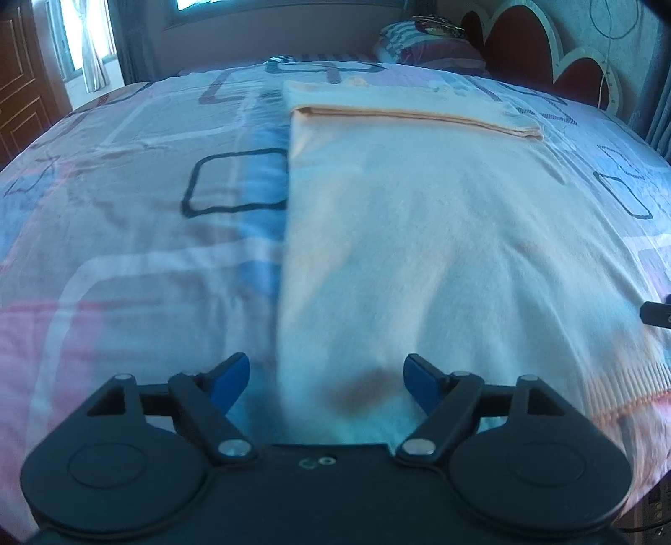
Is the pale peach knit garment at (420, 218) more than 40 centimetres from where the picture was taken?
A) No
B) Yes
A) No
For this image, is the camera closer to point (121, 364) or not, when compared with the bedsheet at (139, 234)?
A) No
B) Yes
B) Yes
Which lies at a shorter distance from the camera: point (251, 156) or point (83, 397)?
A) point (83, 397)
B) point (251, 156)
A) point (83, 397)
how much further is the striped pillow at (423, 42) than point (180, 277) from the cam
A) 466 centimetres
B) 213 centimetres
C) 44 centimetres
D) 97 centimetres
D) 97 centimetres
